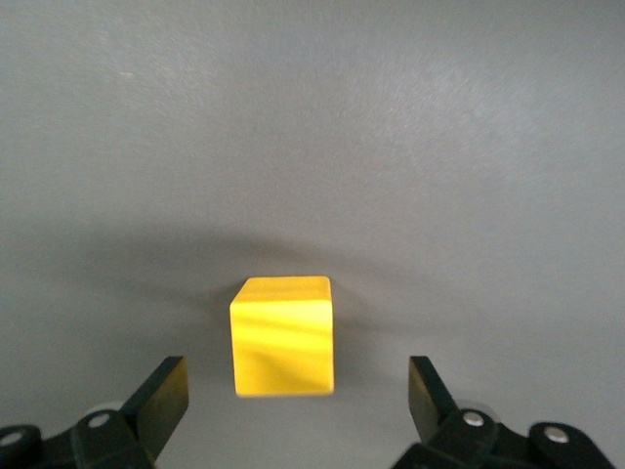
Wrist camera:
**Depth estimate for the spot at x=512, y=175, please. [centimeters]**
22.1 centimeters.

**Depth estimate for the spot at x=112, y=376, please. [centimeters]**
23.5 centimeters.

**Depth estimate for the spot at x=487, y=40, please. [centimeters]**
21.1 centimeters.

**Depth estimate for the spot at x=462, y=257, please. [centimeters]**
22.7 centimeters.

